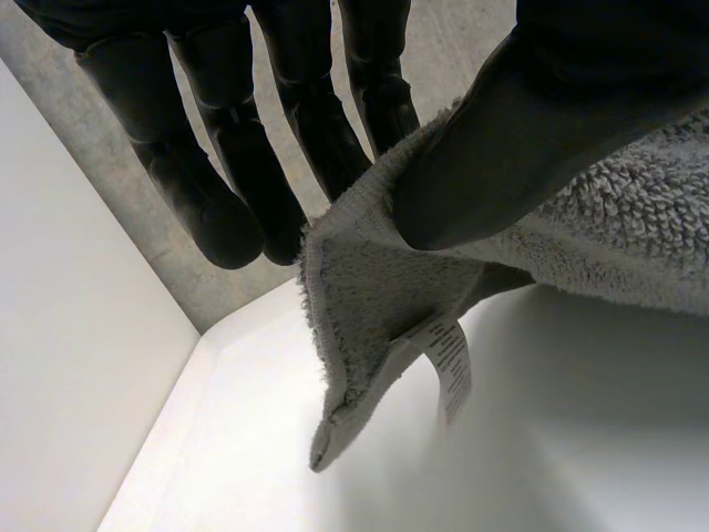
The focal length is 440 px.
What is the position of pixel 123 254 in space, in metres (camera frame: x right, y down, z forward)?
(-0.324, -0.021, 0.604)

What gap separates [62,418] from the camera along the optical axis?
1.215ft

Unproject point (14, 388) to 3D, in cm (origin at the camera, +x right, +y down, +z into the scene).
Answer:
(-27.5, 9.6, 34.8)

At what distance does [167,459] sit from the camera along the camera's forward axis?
14.85 inches

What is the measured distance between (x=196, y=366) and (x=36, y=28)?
1.622 ft

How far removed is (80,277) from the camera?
49.3cm

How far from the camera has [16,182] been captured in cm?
48.2

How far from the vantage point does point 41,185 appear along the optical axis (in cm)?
52.0

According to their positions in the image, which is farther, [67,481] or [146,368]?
[146,368]

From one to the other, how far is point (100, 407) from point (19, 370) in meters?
0.08

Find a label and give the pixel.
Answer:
[449, 359]

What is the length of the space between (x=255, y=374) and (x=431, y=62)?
1.660ft

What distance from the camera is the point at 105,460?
385 mm

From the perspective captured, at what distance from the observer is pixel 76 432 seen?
14.80 inches

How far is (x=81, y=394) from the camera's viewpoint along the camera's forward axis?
402 mm

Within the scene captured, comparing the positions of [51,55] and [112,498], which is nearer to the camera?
[112,498]

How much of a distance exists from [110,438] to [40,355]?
0.10m
